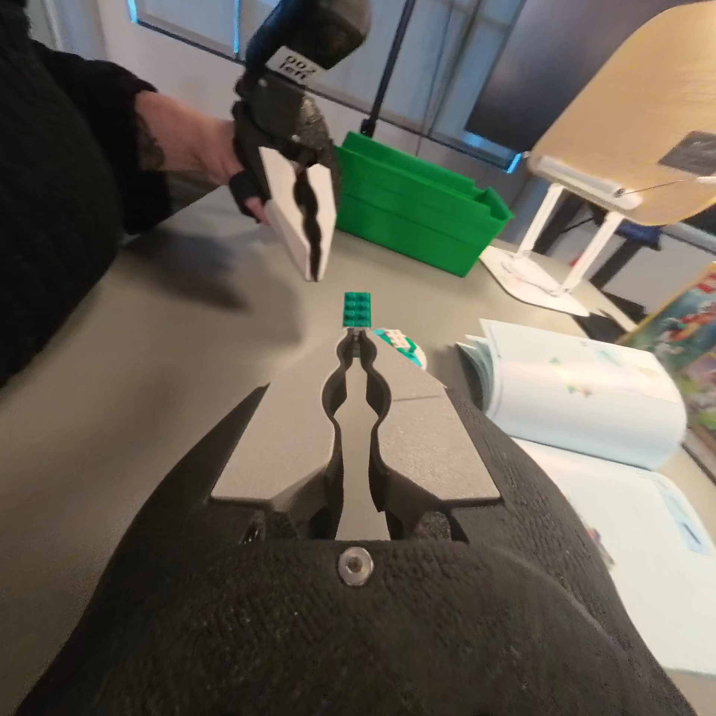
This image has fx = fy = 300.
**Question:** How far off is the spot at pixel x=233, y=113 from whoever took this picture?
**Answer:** Approximately 0.219 meters

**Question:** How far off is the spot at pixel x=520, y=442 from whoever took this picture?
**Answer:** Approximately 0.242 meters

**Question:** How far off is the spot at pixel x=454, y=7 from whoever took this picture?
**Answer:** Approximately 2.007 meters

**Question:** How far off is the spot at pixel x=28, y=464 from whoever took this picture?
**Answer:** Approximately 0.138 meters

